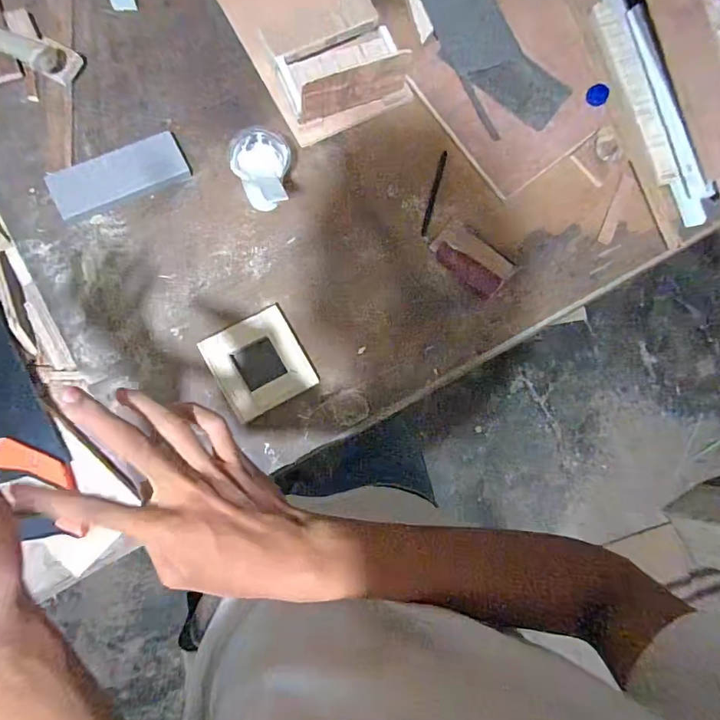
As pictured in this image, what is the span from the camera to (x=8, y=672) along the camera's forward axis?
223 mm

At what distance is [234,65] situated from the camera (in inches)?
24.82

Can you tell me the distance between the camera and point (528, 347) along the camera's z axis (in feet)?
5.053

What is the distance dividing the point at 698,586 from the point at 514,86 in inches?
68.89

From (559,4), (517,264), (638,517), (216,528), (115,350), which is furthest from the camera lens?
(638,517)

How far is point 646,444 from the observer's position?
1.564 m

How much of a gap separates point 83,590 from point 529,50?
1720 mm

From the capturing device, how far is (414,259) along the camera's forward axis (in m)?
0.617

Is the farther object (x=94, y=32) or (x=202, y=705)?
(x=94, y=32)

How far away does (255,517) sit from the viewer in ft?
0.928

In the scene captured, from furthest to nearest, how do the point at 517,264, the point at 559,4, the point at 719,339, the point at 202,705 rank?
the point at 719,339 > the point at 559,4 > the point at 517,264 > the point at 202,705

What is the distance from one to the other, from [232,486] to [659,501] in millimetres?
1741

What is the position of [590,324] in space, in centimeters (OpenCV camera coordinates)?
(81.6, -12.4, 157.6)

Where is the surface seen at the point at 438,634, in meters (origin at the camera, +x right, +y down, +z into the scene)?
(0.048, 0.170, 0.269)

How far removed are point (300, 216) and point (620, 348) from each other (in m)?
1.418

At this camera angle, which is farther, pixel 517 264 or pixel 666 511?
pixel 666 511

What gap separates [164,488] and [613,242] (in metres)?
0.693

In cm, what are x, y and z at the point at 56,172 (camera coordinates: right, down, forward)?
(-39.1, -24.1, 55.0)

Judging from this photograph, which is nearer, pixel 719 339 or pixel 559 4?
pixel 559 4

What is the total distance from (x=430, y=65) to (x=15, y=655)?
0.779 metres

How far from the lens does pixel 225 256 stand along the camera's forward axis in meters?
0.583

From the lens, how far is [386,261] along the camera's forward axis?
620 millimetres

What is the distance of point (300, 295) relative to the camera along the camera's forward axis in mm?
595
